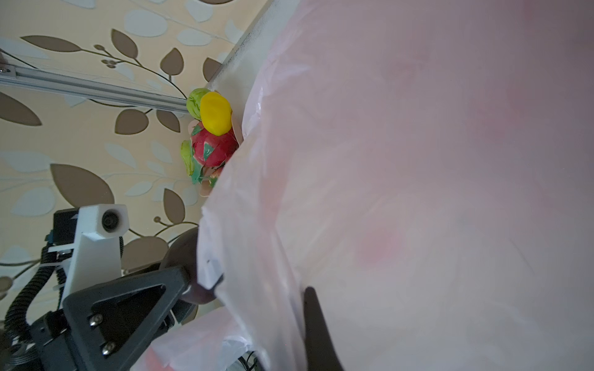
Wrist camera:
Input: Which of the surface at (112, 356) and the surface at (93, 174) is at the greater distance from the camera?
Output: The surface at (93, 174)
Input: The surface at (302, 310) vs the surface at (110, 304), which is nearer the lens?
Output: The surface at (302, 310)
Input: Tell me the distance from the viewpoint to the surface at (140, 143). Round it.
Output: About 25 in
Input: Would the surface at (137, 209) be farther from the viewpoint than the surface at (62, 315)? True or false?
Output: True
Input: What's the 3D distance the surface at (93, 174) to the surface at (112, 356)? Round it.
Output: About 23 in
